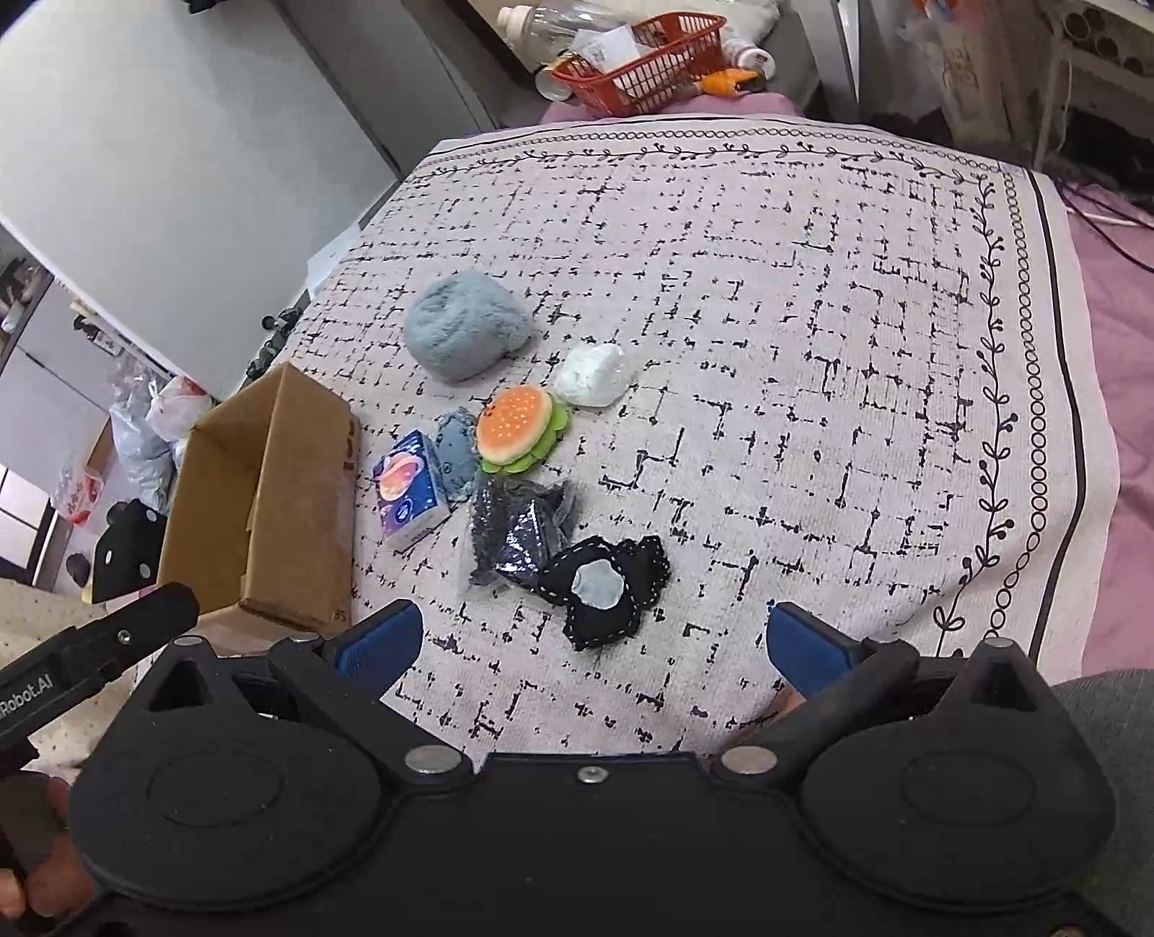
Of the red basket and the small blue plush located at column 467, row 320, the camera is farther from the red basket.
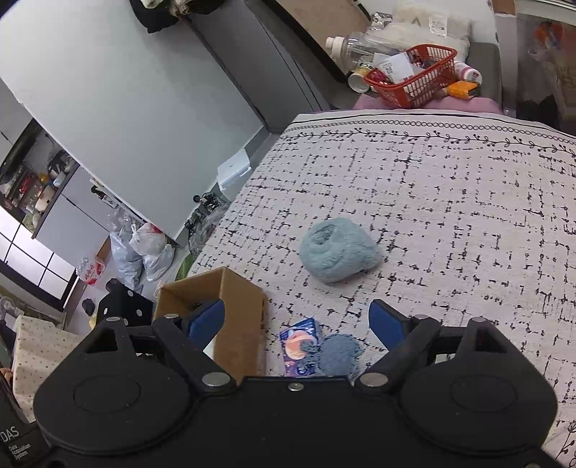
Of the plush located at column 337, row 249 and the red basket, the camera is farther from the red basket.
